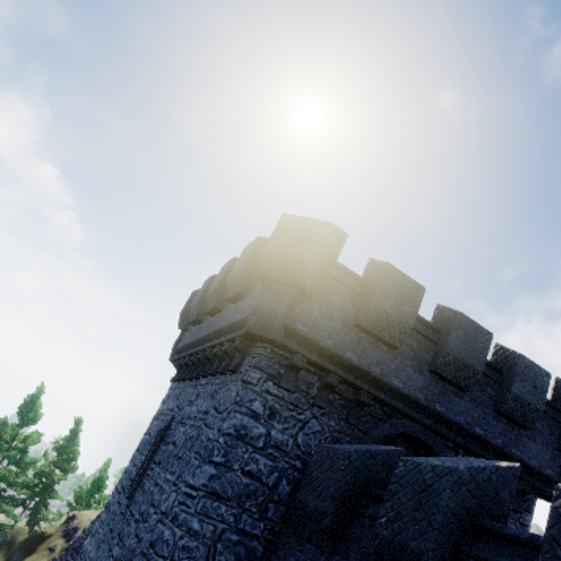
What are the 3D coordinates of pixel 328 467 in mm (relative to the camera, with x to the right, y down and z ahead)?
(984, 3676, 9700)

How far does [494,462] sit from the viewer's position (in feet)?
24.1

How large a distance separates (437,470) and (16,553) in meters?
40.3

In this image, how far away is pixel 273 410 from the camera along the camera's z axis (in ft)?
38.7

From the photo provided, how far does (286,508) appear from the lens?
11.4 metres

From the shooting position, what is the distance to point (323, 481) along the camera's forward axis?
9.57 m

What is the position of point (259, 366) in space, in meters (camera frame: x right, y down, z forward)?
(-0.44, 2.06, 11.99)

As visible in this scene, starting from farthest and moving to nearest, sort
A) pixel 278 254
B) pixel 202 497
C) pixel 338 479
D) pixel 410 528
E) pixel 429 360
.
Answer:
pixel 429 360 > pixel 278 254 > pixel 202 497 > pixel 338 479 > pixel 410 528

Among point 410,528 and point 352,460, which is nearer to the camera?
point 410,528

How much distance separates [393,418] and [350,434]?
4.40ft

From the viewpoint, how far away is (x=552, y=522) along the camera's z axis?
196 inches

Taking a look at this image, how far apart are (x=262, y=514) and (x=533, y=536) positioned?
269 inches

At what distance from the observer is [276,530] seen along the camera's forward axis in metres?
11.2

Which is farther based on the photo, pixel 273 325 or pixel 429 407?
pixel 429 407

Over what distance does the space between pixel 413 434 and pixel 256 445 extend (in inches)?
171

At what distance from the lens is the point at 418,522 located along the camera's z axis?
6736mm

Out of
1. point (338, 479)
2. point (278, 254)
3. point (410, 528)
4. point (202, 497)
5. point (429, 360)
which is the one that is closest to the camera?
point (410, 528)

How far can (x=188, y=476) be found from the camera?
11.5 meters

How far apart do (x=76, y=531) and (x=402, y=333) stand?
116 ft

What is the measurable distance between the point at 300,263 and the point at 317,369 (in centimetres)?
268

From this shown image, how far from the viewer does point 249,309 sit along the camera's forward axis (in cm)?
1294

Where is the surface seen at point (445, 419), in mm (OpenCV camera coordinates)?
(4448, 3757, 12949)
